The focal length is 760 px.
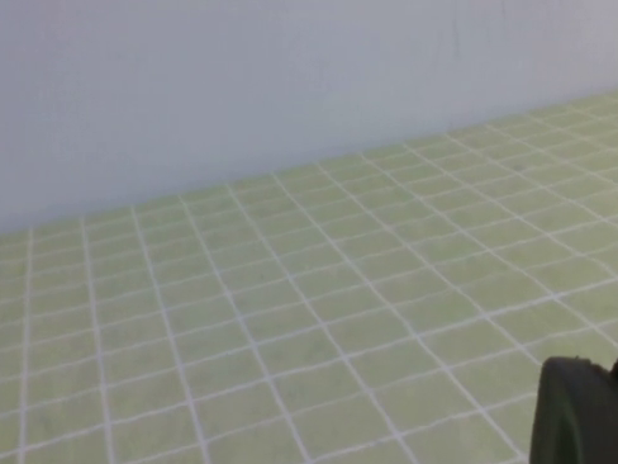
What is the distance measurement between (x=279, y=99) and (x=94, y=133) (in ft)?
0.612

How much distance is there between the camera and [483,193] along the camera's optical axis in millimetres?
685

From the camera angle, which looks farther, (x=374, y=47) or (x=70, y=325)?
(x=374, y=47)

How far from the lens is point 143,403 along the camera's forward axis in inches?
18.28

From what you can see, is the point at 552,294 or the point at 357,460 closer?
the point at 357,460

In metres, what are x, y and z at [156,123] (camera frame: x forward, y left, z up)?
(0.759, 0.151, 0.107)

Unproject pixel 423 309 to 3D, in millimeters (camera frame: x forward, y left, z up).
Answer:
(519, -78, -53)

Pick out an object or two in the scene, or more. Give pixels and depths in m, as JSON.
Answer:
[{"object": "pale wall", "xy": [285, 53], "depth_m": 0.769}]

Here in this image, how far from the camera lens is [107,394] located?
47.8 cm

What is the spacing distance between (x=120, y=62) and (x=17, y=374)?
0.329 metres

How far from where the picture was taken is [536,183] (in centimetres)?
69.0

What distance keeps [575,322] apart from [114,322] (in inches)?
12.60

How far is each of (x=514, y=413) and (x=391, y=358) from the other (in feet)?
0.286

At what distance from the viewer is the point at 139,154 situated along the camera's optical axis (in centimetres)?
76.7

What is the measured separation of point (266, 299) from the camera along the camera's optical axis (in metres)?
0.561

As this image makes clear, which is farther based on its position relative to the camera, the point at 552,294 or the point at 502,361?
the point at 552,294

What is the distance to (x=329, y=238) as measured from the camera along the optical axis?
0.642 metres

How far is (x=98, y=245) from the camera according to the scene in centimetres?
69.7
